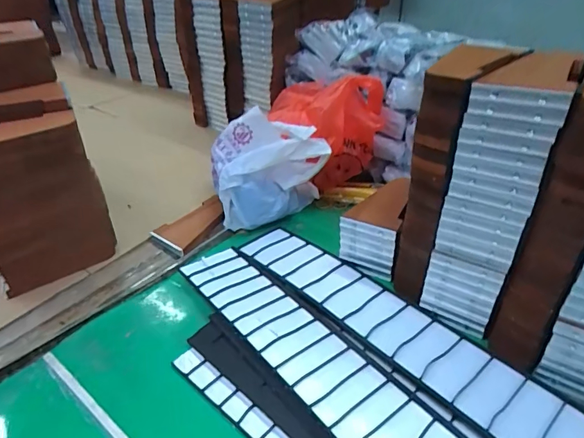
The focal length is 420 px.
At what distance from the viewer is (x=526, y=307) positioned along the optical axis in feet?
1.55

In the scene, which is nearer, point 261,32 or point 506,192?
point 506,192

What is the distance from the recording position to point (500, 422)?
16.42 inches

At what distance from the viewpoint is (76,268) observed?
58.5cm

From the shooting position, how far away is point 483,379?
0.46 meters

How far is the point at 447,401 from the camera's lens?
17.15 inches

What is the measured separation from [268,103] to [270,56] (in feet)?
0.33

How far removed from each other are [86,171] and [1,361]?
253 millimetres

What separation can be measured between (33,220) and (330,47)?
65.6cm

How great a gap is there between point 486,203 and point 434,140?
8.5 cm

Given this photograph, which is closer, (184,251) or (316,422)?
(316,422)

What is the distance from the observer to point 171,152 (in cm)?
89.6

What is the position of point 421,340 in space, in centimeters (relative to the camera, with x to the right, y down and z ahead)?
(15.1, 14.3, 50.1)

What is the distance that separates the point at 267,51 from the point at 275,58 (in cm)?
2.0

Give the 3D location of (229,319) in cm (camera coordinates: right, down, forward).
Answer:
(-7.9, 12.5, 51.9)

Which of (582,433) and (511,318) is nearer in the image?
(582,433)

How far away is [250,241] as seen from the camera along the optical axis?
695 millimetres

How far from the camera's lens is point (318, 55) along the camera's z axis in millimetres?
901

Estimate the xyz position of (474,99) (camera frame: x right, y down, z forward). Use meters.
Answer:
(0.170, -0.111, 0.400)

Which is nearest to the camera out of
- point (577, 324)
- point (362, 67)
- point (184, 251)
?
point (577, 324)

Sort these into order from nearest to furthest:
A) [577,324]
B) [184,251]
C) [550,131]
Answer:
[550,131] → [577,324] → [184,251]

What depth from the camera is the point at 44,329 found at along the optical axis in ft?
1.75

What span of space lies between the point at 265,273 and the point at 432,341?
23.6cm
